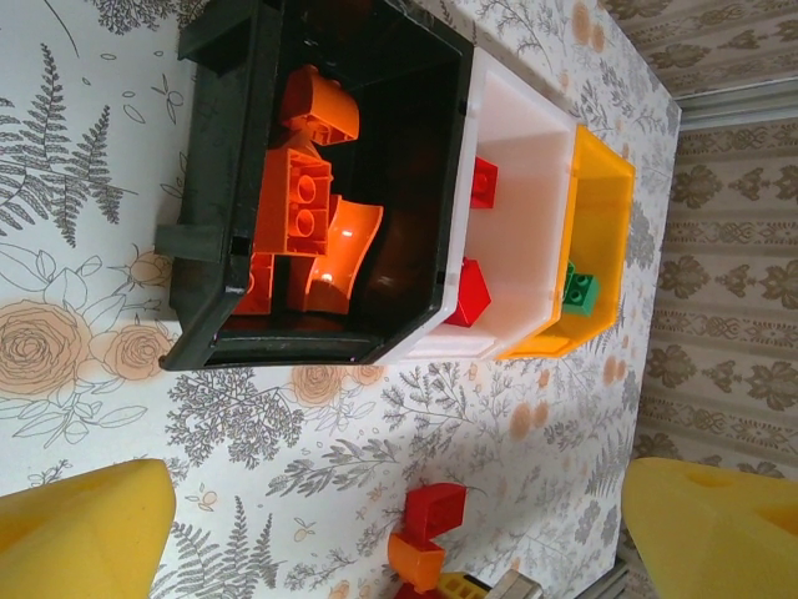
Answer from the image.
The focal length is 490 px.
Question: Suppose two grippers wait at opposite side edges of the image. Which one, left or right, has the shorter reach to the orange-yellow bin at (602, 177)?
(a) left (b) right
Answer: b

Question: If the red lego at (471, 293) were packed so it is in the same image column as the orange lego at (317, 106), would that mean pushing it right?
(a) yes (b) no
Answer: b

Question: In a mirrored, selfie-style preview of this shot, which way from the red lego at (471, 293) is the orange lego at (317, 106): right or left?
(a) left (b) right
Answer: b

